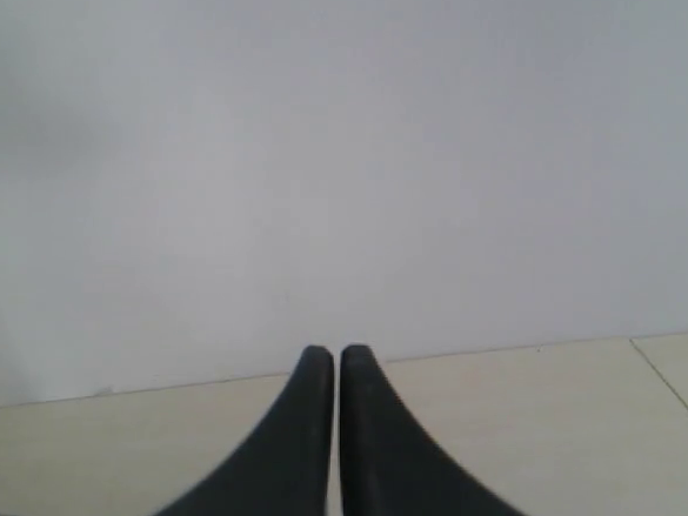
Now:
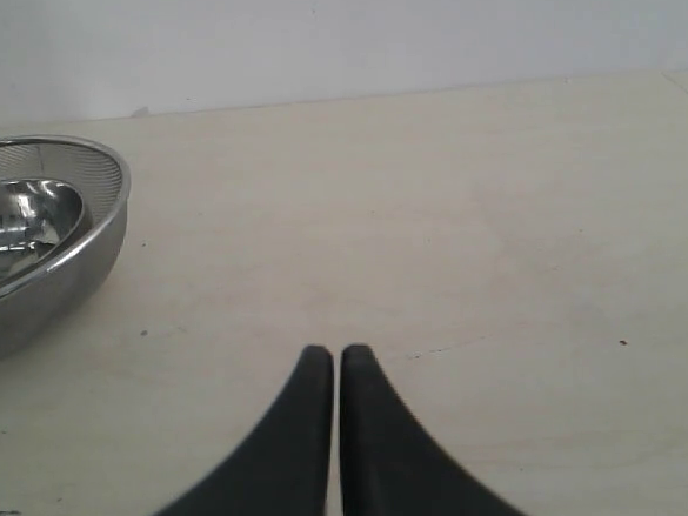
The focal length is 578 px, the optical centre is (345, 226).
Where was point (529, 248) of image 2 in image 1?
out of view
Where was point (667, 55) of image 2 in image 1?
[650, 331]
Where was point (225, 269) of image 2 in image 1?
out of view
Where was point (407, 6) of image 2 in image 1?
[394, 299]
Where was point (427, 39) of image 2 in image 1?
[414, 325]
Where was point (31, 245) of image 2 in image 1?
out of view
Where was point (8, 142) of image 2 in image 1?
out of view
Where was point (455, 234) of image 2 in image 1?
out of view
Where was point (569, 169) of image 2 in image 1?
[573, 509]
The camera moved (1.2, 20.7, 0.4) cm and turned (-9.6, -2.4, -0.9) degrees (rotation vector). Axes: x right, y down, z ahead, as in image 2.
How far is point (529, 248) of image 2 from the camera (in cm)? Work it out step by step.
In image 1: out of view, so can't triangulate
Depth by eye ≈ 42.9 cm
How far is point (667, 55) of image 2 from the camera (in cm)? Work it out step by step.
In image 1: (650, 331)
Lens distortion: small
Corrected for the turn = (650, 331) rotated by (9.6, 2.4, 0.9) degrees = (675, 239)
Shift in y = 239 − 55 = 184 px
Pixels from centre = 239 − 226 = 13 px
Depth = (focal length × move down − pixels from centre × move ahead) / shift = (578 × 20.7 − 13 × 0.4) / 184 = (11964.6 − 5.2) / 184 = 11959.4 / 184 = 65.0 cm
